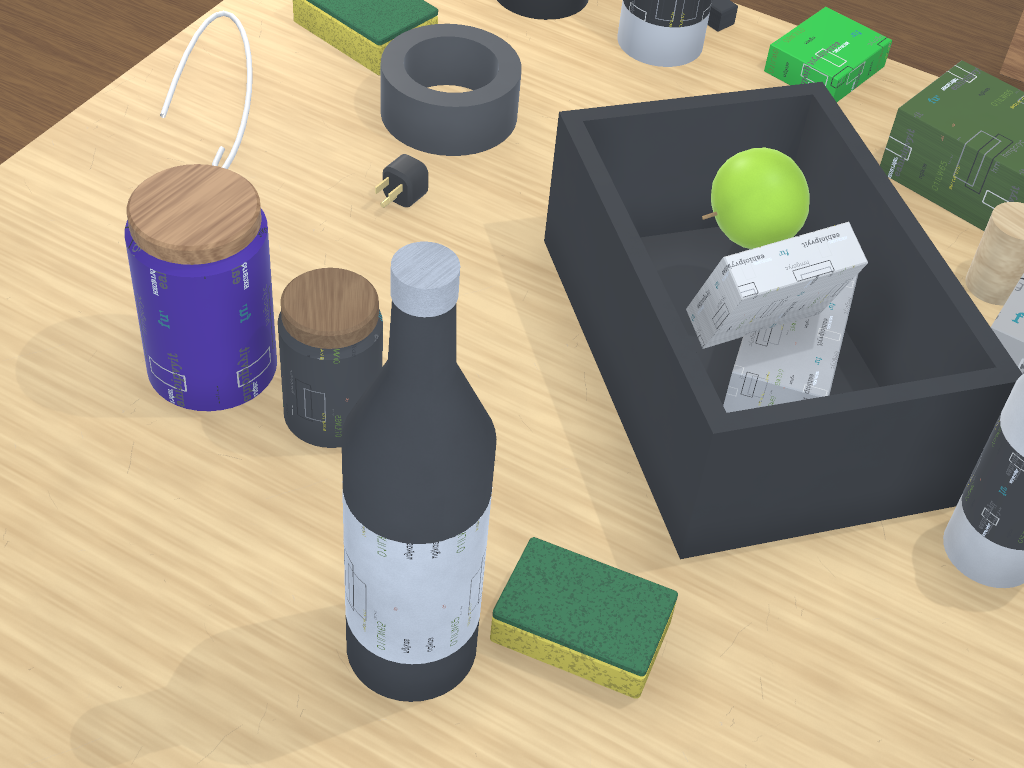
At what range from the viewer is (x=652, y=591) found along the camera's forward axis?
2.788ft

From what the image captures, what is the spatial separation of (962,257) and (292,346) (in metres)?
0.539

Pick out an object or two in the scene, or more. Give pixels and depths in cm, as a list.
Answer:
- jar [327,350]: 87.8 cm

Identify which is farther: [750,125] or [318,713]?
[750,125]

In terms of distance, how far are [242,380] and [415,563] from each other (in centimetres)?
26.7

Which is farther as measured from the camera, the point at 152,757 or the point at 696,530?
the point at 696,530

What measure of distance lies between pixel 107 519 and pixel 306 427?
0.134 m

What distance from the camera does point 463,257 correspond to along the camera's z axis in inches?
42.45

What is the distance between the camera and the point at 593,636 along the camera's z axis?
0.826 metres

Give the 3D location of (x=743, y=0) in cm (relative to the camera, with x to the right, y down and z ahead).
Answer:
(44.7, -74.1, 281.5)

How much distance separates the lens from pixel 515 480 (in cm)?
93.9

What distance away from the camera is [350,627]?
2.646ft

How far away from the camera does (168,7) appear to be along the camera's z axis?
104.88 inches

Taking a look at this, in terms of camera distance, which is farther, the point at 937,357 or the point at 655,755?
the point at 937,357

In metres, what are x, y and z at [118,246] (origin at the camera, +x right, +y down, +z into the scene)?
(-0.286, -0.100, 1.060)

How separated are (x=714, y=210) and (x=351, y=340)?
0.271 meters

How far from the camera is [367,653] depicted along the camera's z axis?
31.60 inches

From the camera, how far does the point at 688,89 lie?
4.071 ft
